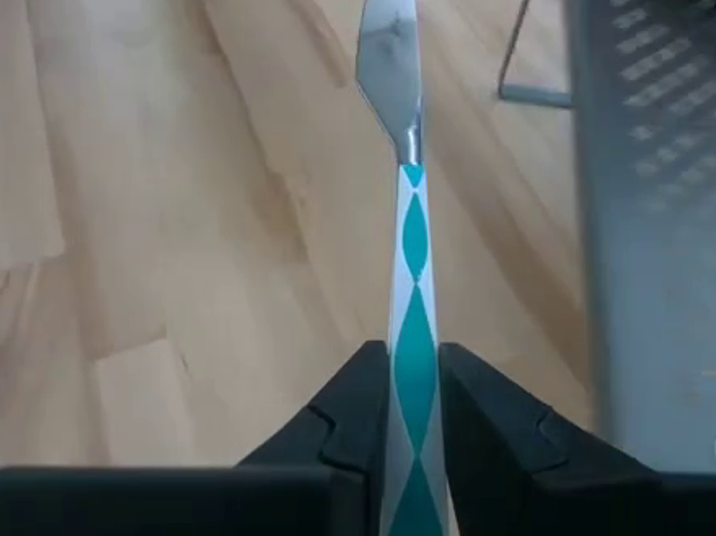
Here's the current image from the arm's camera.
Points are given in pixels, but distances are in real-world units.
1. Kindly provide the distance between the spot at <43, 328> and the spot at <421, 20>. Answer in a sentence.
The distance separating the spot at <43, 328> and the spot at <421, 20> is roughly 37.1 cm.
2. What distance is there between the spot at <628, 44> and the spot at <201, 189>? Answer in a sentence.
The Euclidean distance from the spot at <628, 44> to the spot at <201, 189> measures 26.1 cm.
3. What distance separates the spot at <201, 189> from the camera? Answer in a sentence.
The depth of the spot at <201, 189> is 35.5 cm.
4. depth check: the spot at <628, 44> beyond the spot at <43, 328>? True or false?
False
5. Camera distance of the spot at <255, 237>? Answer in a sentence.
The camera's distance to the spot at <255, 237> comes out to 33.7 cm.
